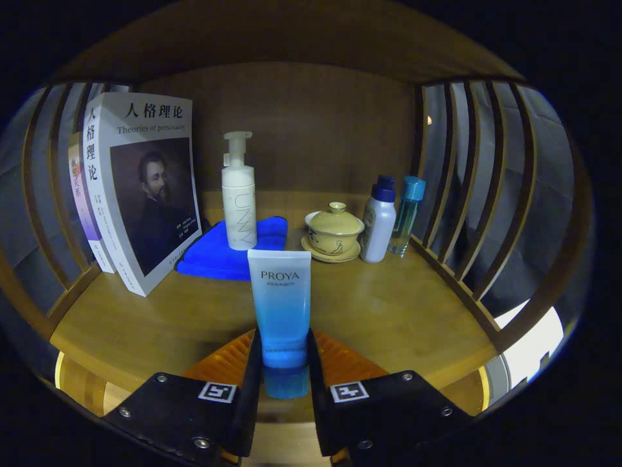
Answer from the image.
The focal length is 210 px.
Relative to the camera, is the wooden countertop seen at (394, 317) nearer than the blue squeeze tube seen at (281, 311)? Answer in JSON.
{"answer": false}
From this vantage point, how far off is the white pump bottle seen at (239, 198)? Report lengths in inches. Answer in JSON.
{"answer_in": 9.5}
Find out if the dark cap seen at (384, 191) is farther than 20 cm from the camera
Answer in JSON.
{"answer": true}
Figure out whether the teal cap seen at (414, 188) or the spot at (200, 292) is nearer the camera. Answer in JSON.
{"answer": "spot at (200, 292)"}
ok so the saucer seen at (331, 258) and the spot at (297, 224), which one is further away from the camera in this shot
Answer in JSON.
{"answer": "spot at (297, 224)"}
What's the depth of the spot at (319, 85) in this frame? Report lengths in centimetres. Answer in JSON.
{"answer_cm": 26.3}
